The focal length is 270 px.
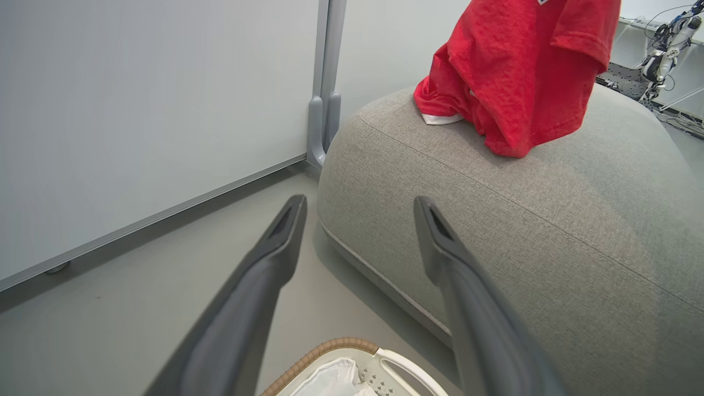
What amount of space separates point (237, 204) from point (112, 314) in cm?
31.2

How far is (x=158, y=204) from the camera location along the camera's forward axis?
1.626 feet

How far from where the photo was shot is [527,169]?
1.033 ft

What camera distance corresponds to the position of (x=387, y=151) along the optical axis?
0.37 m

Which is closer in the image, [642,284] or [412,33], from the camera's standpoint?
[642,284]

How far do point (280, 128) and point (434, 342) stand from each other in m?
0.56

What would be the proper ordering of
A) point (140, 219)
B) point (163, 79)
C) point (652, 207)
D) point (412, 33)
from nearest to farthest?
point (652, 207), point (163, 79), point (140, 219), point (412, 33)

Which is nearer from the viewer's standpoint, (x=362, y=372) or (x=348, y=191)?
(x=362, y=372)

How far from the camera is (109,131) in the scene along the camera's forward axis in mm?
377

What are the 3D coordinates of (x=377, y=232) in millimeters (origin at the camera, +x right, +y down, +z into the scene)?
(36, 68, 399)

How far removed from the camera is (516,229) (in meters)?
0.29

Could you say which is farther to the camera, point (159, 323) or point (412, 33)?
point (412, 33)

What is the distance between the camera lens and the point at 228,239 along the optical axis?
1.882ft

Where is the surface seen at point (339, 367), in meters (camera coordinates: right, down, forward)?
(-0.017, 0.220, 0.320)

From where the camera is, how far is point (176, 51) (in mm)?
394

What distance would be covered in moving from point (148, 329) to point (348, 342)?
0.34 m

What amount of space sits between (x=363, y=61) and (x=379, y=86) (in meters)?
0.13

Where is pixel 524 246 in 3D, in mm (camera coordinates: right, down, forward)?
(184, 63, 283)

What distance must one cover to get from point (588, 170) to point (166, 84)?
0.60 m

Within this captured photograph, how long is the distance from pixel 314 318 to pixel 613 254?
0.43 meters

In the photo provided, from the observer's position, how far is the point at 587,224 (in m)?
0.27

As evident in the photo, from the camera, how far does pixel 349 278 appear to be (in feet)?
1.81

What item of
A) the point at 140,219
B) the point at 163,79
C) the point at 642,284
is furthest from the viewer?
the point at 140,219
